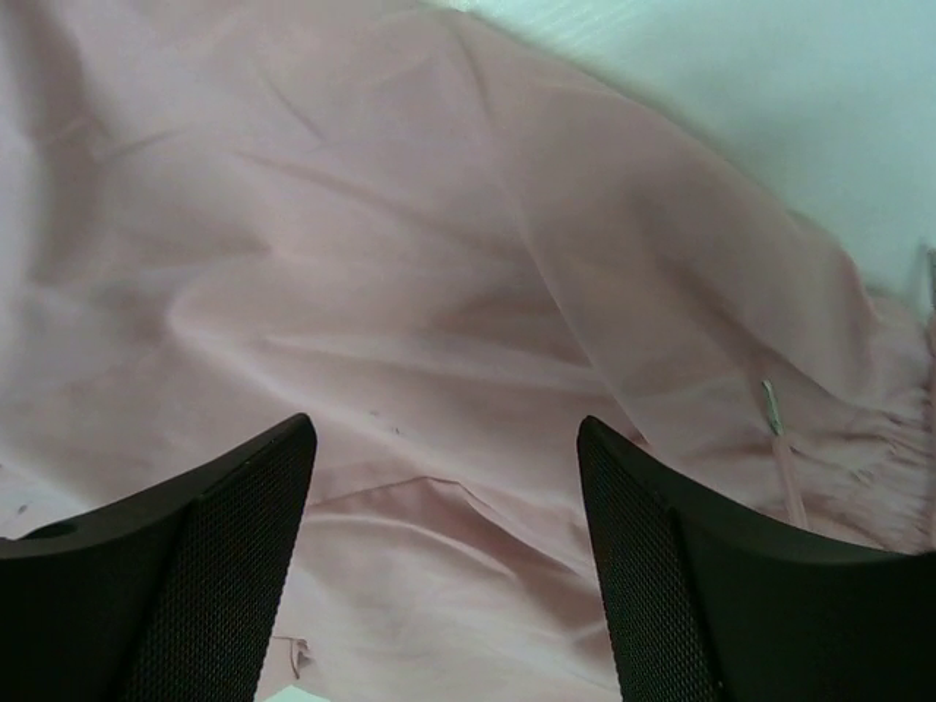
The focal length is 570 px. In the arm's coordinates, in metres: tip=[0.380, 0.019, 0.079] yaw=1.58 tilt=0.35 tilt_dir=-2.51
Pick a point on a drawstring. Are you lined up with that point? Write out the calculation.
Drawstring: pixel (781, 445)
Where the gripper would land: (491, 299)
Gap right in the image: about 0.104 m
Gap up in the image: about -0.034 m
Image right, in the arm's axes = (cos(yaw), sin(yaw)) = (cos(1.58), sin(1.58)) = (-0.009, 1.000)
Image up, in the arm's axes = (-sin(yaw), cos(yaw)) = (-1.000, -0.009)
Move = gap right * image right + gap up * image up = 0.104 * (-0.009, 1.000) + (-0.034) * (-1.000, -0.009) = (0.033, 0.104) m
Target = tip + move = (0.380, 0.019) + (0.033, 0.104) = (0.413, 0.123) m
Length of the move = sqrt(0.033^2 + 0.104^2) = 0.109 m
Lined up (within 0.02 m)? 0.109 >= 0.02, so no
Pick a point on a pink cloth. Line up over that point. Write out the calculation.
Pink cloth: pixel (372, 218)
Where the gripper would land: (491, 299)
Gap right in the image: about -0.042 m
Gap up in the image: about 0.027 m
Image right, in the arm's axes = (cos(yaw), sin(yaw)) = (cos(1.58), sin(1.58)) = (-0.009, 1.000)
Image up, in the arm's axes = (-sin(yaw), cos(yaw)) = (-1.000, -0.009)
Move = gap right * image right + gap up * image up = -0.042 * (-0.009, 1.000) + 0.027 * (-1.000, -0.009) = (-0.027, -0.042) m
Target = tip + move = (0.380, 0.019) + (-0.027, -0.042) = (0.353, -0.023) m
Length of the move = sqrt((-0.027)^2 + (-0.042)^2) = 0.050 m
Lined up before the move (within 0.02 m)? 0.050 >= 0.02, so no
